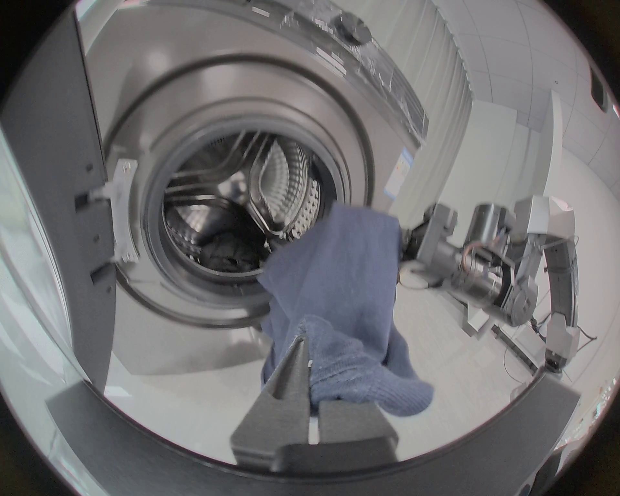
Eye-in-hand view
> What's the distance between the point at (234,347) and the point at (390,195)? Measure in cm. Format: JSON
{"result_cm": 52.7}
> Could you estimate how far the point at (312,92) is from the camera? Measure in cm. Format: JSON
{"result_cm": 17.0}
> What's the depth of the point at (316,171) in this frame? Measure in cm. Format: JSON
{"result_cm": 28.2}
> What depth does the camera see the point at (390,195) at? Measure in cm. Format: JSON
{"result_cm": 35.7}
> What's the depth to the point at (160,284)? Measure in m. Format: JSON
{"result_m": 0.197}
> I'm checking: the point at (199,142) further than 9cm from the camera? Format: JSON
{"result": true}
